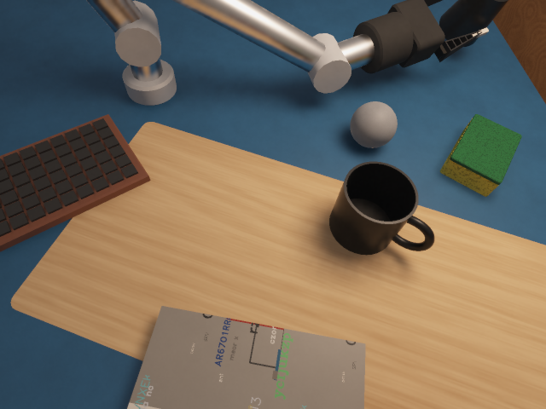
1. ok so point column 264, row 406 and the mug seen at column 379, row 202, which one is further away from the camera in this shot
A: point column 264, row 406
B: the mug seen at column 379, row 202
B
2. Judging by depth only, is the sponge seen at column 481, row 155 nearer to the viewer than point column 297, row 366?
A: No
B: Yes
A
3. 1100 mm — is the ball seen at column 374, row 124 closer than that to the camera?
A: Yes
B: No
A
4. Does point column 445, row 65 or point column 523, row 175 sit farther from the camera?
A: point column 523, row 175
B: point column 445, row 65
B
